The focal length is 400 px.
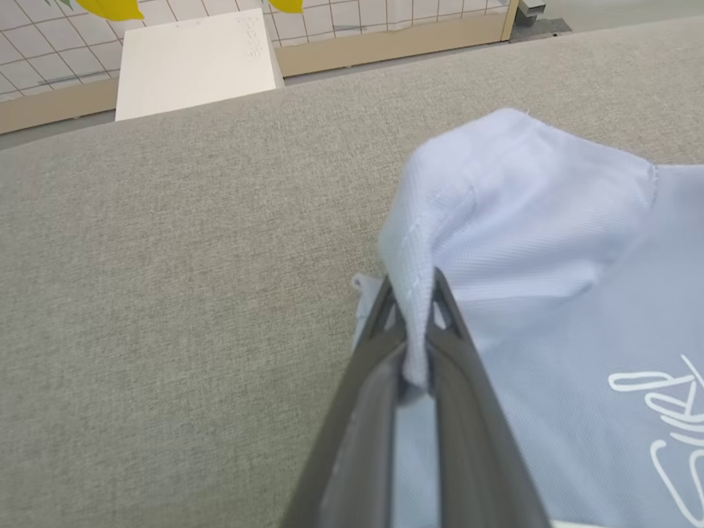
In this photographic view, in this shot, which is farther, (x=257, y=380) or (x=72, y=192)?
(x=72, y=192)

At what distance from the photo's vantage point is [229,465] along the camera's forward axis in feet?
0.497

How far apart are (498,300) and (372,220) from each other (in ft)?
0.245

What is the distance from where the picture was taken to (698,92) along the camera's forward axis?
214 millimetres

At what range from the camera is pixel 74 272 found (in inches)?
7.93

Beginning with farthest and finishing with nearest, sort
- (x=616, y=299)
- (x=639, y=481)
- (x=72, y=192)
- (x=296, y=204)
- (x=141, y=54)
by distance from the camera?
(x=141, y=54) > (x=72, y=192) > (x=296, y=204) > (x=616, y=299) > (x=639, y=481)

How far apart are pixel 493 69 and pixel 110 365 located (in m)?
0.269

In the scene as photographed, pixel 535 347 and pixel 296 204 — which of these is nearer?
pixel 535 347

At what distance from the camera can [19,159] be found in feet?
0.843

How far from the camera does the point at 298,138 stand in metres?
0.230

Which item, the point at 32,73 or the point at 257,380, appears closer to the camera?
the point at 257,380

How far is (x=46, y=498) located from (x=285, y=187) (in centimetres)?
16.0

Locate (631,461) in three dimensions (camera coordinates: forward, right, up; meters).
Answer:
(0.133, 0.104, -0.074)

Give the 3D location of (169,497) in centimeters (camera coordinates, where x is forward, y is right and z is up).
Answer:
(15.0, -6.6, -8.5)

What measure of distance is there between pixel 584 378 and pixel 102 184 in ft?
0.858

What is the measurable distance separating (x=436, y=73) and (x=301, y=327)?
0.622 ft

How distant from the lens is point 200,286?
0.616 ft

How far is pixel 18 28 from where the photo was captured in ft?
2.025

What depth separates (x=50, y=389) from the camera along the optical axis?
175 mm

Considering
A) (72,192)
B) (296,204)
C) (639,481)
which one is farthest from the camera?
(72,192)

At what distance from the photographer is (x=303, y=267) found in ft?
0.607

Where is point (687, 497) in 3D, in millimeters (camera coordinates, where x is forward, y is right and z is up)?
(126, 121, -86)
